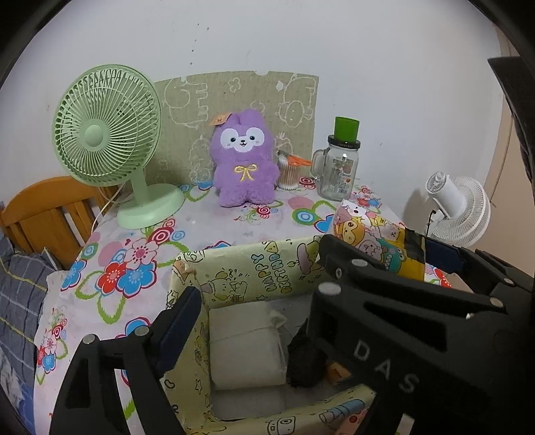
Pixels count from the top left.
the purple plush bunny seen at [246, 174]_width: 11.9 cm
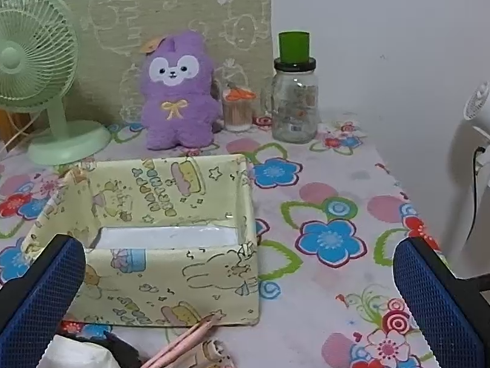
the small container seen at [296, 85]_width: 7.6 cm
